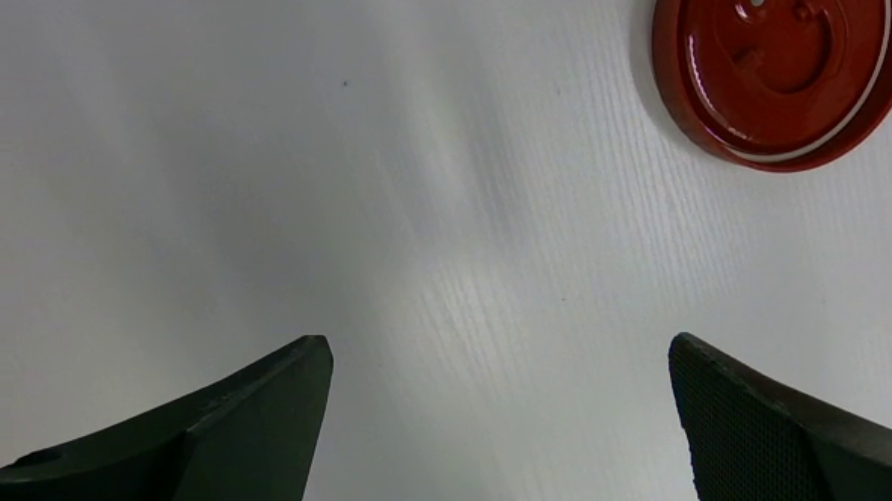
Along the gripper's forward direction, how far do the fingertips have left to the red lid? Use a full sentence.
Along the tool axis, the red lid sits beyond the tool tip by 17 cm.

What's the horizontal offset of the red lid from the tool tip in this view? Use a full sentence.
I need to move sideways to line up with the red lid, and the move is 13 cm right.

